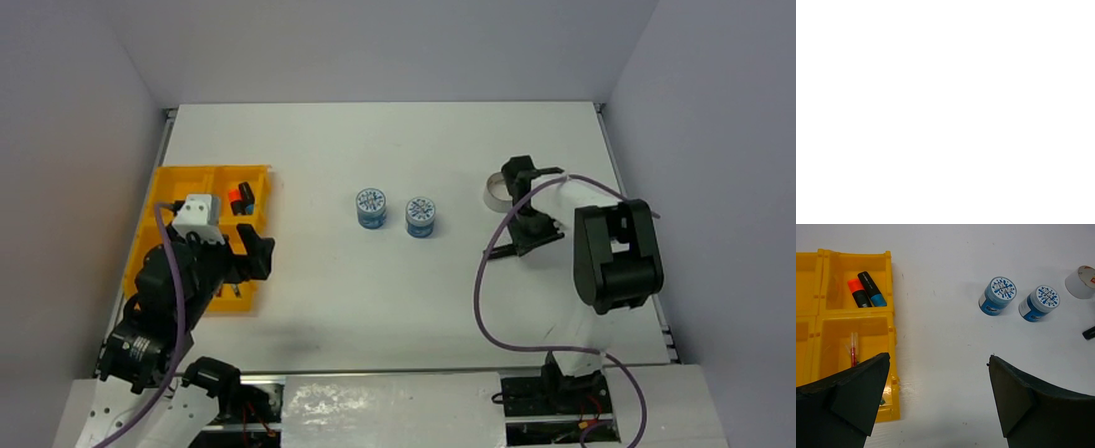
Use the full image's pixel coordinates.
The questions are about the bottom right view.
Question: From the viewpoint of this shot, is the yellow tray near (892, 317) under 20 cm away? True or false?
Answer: false

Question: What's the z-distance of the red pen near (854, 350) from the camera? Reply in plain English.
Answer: About 34.7 cm.

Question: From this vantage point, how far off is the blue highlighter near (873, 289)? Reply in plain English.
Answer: Somewhere near 39.5 cm.

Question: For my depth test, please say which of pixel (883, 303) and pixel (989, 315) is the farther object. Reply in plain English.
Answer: That's pixel (989, 315).

